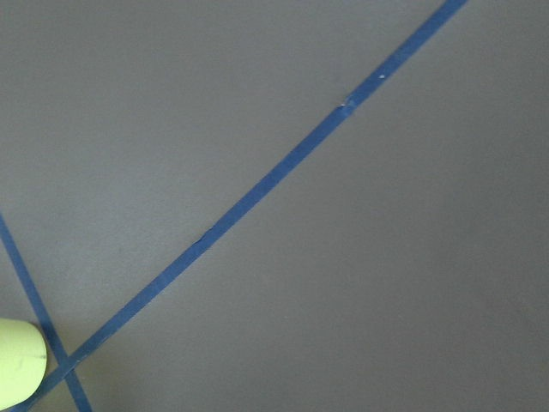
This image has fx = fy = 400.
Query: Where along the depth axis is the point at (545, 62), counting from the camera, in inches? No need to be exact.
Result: 9 inches
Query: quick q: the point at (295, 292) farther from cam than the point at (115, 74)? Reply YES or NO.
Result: NO
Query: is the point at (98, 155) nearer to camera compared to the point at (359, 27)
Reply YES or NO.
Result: NO
